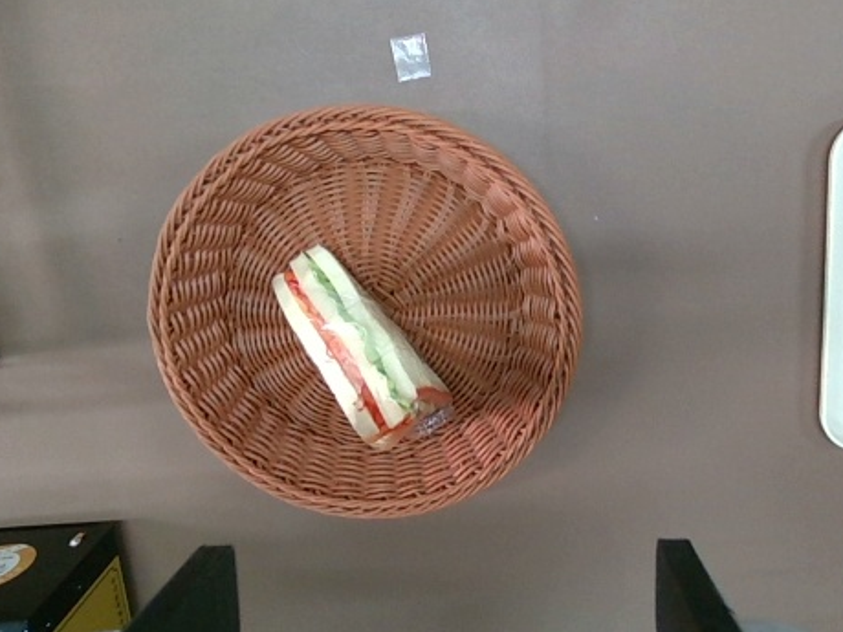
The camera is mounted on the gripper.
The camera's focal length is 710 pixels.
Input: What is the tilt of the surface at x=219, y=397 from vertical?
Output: Around 29 deg
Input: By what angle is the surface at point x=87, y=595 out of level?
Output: Around 88 deg
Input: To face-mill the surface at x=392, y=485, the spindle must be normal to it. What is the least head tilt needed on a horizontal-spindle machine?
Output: Around 29 deg
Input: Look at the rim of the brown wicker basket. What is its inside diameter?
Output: Around 27 centimetres
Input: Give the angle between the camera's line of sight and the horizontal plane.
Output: Around 75 deg
